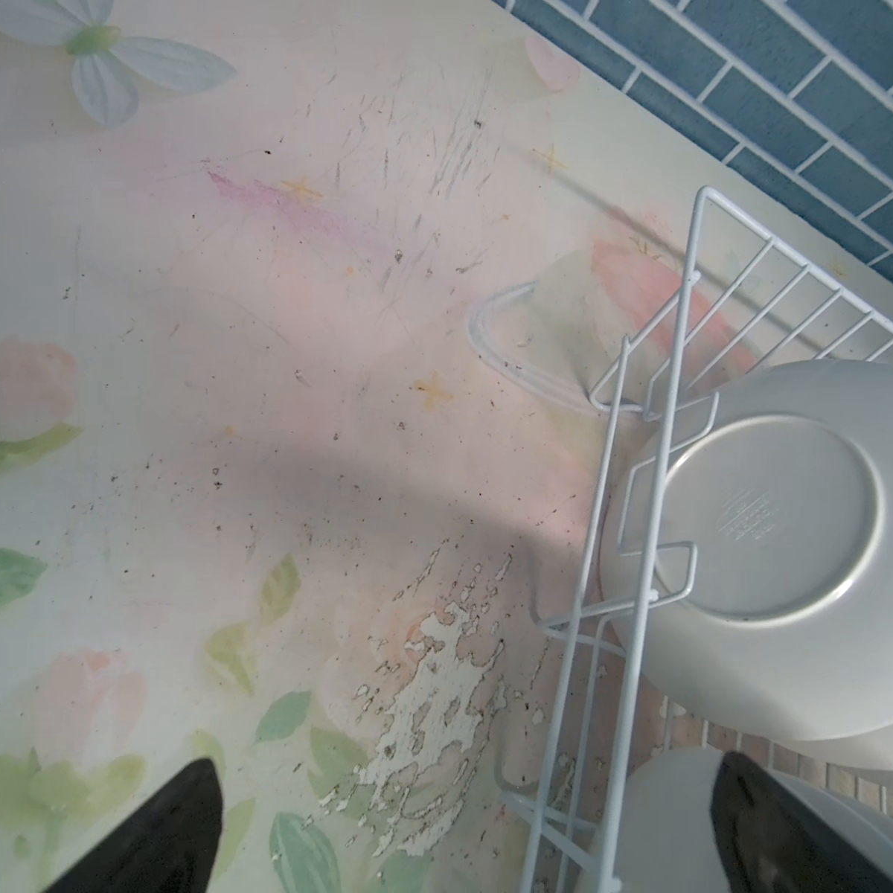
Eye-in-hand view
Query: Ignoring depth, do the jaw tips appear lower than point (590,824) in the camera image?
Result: no
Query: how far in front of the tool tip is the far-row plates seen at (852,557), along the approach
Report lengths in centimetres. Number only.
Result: 11.1
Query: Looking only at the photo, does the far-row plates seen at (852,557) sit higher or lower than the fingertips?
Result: higher
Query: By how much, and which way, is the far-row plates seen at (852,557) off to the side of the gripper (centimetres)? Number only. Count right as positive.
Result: +16.5
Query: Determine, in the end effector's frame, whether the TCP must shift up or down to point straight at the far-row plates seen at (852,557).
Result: down
